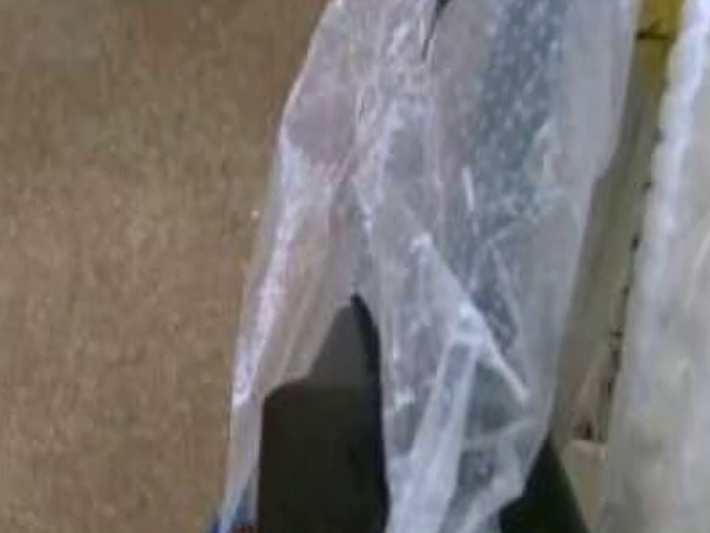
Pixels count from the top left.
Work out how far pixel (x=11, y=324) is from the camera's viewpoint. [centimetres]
It's 45.8 centimetres away.
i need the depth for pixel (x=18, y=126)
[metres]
Looks like 0.526 metres.
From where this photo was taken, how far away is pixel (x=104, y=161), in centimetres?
The depth is 53.3 centimetres.
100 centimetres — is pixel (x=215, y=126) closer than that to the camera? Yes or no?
yes
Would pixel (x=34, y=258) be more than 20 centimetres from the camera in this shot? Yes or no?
yes
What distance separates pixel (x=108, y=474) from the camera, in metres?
Maybe 0.433 metres.
